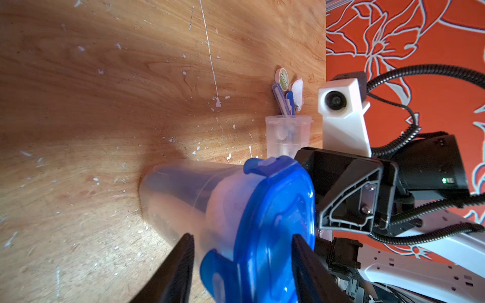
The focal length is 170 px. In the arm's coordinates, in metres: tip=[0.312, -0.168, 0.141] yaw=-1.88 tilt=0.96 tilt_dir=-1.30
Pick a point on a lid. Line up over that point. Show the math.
Lid: pixel (256, 278)
Where the gripper would land: (245, 242)
Offset right in the picture ≈ -0.012 m (measured in the arm's xy plane; from this camera angle, the point appears right of the landing spot)
Offset up in the picture ≈ -0.004 m
Picture right, in the arm's axes = (cos(yaw), sin(yaw)) = (cos(-1.88), sin(-1.88)) = (-0.304, -0.953)
Picture up, in the arm's axes = (-sin(yaw), cos(yaw)) = (0.953, -0.304)
Move = offset right × picture right + offset up × picture up = -0.012 × (-0.304, -0.953) + (-0.004) × (0.953, -0.304) = (0.000, 0.013) m
New position = tip + move = (0.312, -0.168) + (0.000, 0.013) = (0.312, -0.155) m
Distance to move = √(0.000² + 0.013²) = 0.013 m
Lined up to begin with (within 0.02 m)? 0.013 < 0.02, so yes
